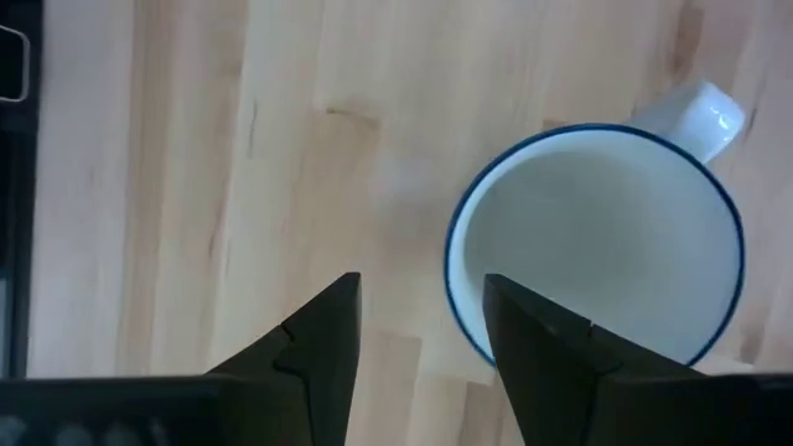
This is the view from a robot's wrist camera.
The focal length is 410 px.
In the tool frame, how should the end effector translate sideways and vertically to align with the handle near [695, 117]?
7.5 centimeters to the right and 4.4 centimeters up

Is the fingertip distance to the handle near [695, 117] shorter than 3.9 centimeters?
no

